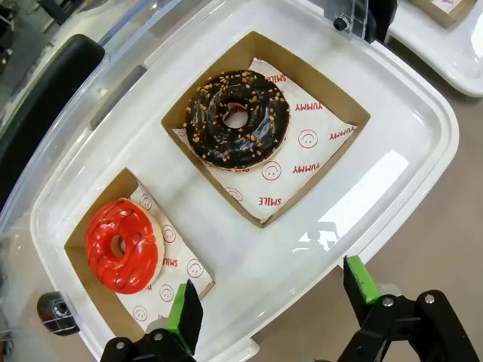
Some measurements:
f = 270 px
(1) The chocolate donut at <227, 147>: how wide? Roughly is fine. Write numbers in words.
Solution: ninety-three millimetres
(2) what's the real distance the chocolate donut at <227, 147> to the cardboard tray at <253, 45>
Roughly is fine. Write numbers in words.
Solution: one hundred fourteen millimetres
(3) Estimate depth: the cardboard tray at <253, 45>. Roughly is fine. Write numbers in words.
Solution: two hundred fifty-two millimetres
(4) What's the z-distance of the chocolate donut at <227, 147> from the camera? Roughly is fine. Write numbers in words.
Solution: two hundred thirty millimetres
